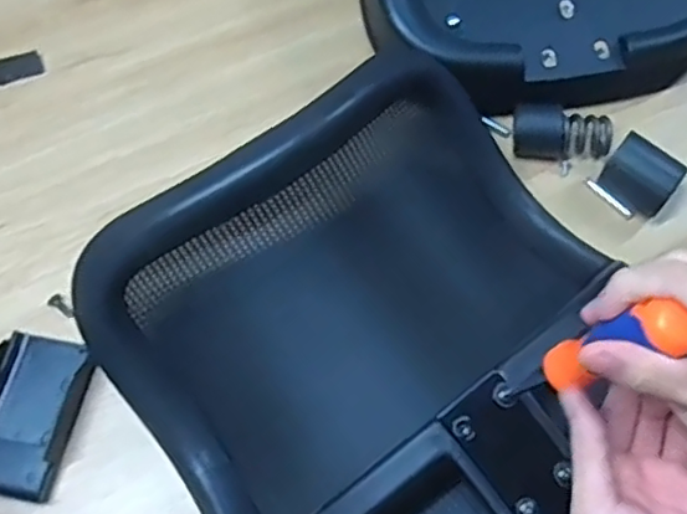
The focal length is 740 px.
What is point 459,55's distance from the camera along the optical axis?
26.37 inches

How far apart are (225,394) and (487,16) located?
420mm

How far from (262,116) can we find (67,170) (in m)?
0.194

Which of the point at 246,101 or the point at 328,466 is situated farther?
the point at 246,101

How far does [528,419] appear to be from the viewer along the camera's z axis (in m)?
0.483

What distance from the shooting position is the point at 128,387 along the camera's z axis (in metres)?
0.586

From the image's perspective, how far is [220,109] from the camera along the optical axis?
731 mm

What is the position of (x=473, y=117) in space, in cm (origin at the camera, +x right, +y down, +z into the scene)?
(11.8, -12.6, 64.9)

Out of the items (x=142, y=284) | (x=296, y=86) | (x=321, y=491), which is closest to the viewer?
(x=142, y=284)

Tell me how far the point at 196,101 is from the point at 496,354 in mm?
397

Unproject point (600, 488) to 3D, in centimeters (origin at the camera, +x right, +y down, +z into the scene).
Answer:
(11.9, 10.6, 33.3)

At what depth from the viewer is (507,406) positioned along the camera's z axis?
0.480 metres

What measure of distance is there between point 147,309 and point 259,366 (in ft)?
0.365

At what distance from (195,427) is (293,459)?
0.096 m

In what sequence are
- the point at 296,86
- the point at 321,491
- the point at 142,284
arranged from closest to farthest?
the point at 142,284 < the point at 321,491 < the point at 296,86

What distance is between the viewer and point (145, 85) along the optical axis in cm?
75.8

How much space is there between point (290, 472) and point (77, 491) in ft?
0.551

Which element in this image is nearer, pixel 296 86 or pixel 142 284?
pixel 142 284

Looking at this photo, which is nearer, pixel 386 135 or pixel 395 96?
pixel 395 96

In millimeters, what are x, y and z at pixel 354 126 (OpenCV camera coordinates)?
(11, -112, 624)

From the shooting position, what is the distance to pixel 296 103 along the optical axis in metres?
0.718

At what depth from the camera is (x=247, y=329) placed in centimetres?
64.2

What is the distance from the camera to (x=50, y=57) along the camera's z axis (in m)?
0.781
